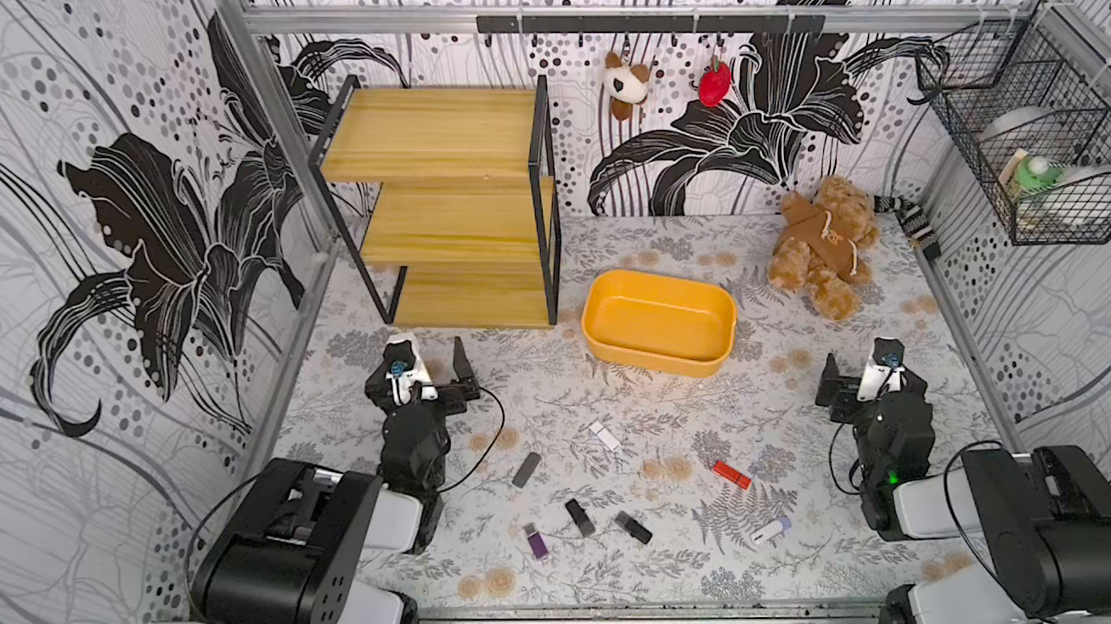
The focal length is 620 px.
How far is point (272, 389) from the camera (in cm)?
106.0
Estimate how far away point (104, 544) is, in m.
0.719
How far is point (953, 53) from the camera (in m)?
1.006
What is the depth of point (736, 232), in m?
1.222
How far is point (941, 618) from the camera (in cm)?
61.2
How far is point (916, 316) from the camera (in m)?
1.091
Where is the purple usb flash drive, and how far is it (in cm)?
(537, 540), 84.7 cm
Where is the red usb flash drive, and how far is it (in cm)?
(727, 470), 90.3 cm
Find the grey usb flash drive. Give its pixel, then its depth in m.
(529, 466), 0.922 m
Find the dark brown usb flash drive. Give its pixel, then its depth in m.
(623, 519), 0.863 m
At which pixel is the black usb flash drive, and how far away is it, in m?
(573, 508), 0.874 m
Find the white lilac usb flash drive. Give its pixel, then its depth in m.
(774, 529), 0.851 m
